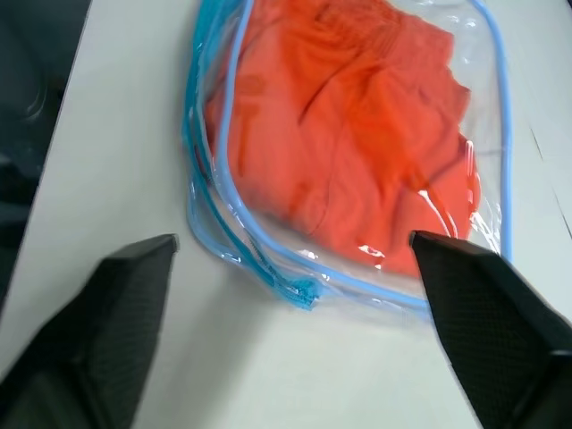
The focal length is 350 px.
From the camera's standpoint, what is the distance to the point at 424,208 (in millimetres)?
194

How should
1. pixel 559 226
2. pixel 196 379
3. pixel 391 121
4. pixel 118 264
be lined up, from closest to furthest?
1. pixel 118 264
2. pixel 196 379
3. pixel 391 121
4. pixel 559 226

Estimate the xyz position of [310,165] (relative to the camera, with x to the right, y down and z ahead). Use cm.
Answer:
(1.4, -2.2, 17.0)

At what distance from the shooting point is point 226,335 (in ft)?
0.513

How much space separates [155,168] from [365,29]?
0.160 meters

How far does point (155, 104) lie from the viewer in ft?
0.597

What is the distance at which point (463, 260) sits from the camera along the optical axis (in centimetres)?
7.5

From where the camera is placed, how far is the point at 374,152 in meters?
0.191

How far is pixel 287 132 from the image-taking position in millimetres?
163

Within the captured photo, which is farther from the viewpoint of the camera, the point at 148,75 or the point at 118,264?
the point at 148,75

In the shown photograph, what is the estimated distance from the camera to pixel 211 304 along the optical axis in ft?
0.518

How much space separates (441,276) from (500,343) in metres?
0.022

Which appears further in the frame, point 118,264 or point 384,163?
point 384,163

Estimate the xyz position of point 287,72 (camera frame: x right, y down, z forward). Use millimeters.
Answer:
(4, -72, 184)

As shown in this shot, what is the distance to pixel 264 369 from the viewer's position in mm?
158

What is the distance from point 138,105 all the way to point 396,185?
0.141 metres

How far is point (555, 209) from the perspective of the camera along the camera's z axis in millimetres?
332

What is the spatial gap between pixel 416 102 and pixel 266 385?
0.181m

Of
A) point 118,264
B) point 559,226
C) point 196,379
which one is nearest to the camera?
point 118,264

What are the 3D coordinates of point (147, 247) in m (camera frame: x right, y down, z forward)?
(-0.032, 0.009, 0.086)

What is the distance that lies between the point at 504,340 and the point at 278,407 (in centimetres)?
11.8

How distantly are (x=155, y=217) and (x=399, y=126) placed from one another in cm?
13.8

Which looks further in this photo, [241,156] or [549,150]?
[549,150]
